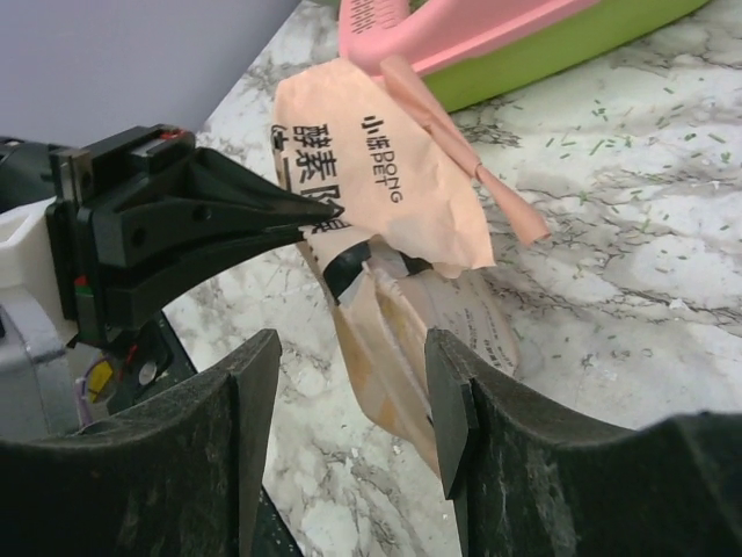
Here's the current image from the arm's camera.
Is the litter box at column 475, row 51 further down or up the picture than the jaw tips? In the picture, the litter box at column 475, row 51 appears further up.
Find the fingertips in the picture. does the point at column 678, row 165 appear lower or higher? In the picture, the point at column 678, row 165 appears higher than the fingertips.
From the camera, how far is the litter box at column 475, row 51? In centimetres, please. I'd estimate 36.6 centimetres.
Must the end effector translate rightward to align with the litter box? Yep.
